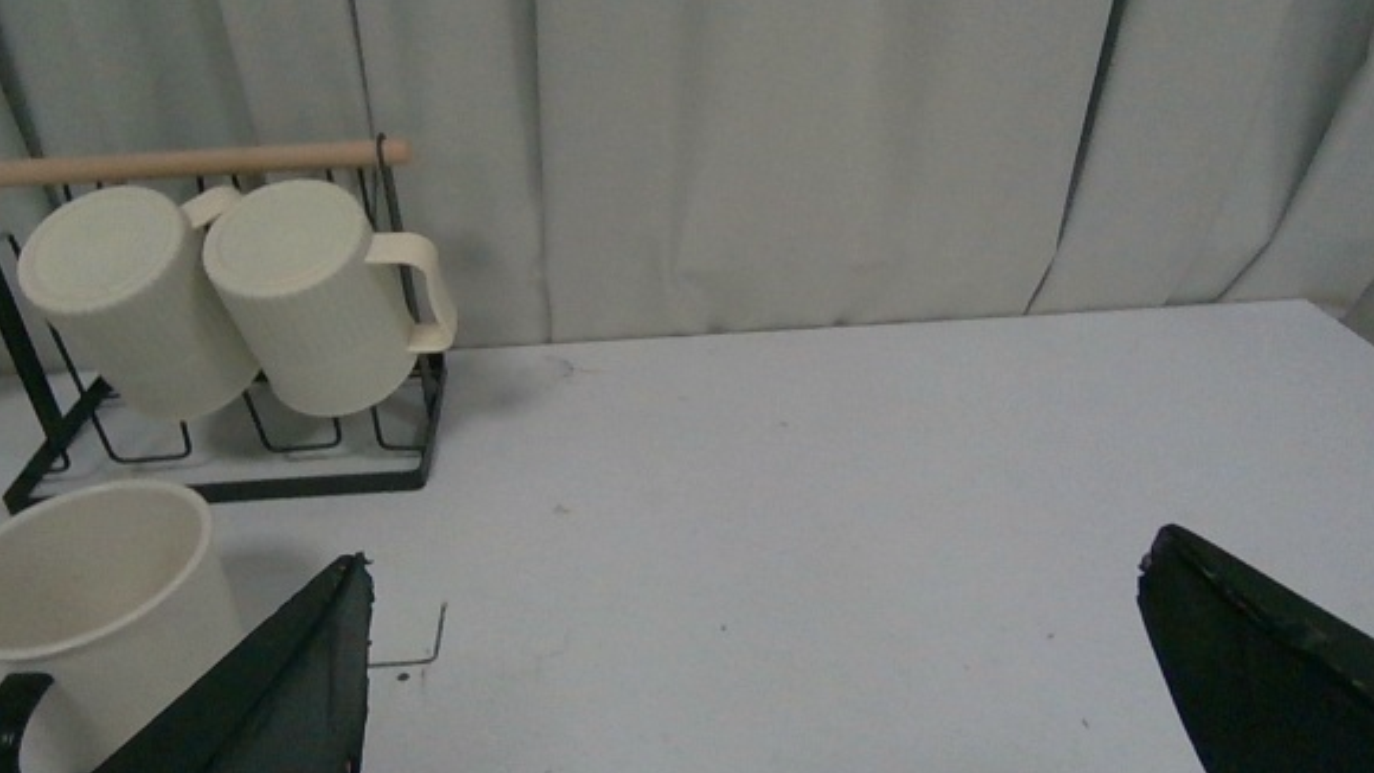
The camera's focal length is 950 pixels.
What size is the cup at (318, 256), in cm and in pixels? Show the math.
Actual size ≈ 11.8 cm
Edges: (276, 183), (395, 390)
Size in the image = √((395 - 276)² + (390 - 183)²) = 239 px
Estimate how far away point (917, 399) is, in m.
0.585
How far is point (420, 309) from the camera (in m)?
0.554
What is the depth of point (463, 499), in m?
0.512
